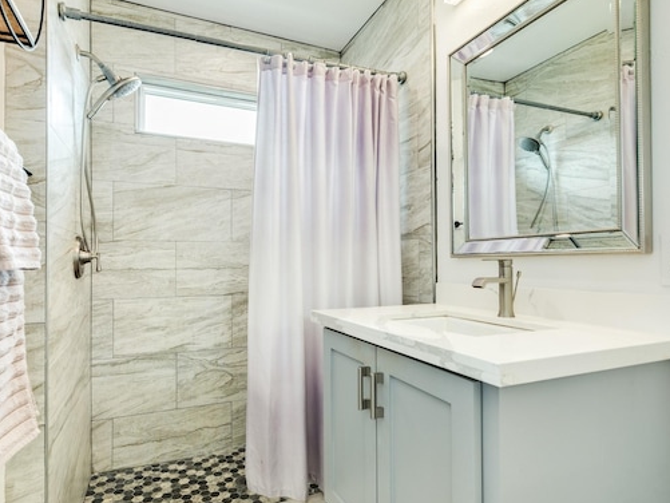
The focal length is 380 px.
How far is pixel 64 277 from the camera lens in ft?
4.55

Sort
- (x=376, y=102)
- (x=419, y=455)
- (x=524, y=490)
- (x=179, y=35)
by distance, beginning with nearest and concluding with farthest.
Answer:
(x=524, y=490) < (x=419, y=455) < (x=179, y=35) < (x=376, y=102)

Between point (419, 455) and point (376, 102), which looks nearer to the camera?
point (419, 455)

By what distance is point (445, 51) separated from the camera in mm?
1691

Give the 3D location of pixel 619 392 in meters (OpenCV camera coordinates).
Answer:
(0.61, 0.30, 0.84)

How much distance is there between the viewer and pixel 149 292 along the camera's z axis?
6.56 ft

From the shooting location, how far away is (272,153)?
5.38 ft

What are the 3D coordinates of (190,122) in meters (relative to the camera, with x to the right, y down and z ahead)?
(-0.86, -0.76, 2.19)

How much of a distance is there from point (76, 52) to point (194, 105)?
0.65 metres

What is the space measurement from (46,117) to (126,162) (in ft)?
2.66

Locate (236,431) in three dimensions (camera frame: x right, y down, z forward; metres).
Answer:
(-0.59, 1.06, 2.16)

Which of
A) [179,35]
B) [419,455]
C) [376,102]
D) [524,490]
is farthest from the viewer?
[376,102]

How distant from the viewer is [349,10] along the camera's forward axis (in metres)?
2.12

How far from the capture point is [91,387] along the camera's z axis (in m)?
1.88

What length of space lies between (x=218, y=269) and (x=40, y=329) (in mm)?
1063

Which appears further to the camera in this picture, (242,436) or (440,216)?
(242,436)

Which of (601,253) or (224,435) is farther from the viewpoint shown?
(224,435)

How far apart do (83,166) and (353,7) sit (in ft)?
5.36

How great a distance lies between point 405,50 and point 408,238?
3.12 ft

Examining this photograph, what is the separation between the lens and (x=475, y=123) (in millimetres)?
1555

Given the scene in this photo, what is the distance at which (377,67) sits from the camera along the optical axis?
7.09ft

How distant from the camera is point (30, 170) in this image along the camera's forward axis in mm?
1157

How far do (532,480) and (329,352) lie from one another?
2.33ft
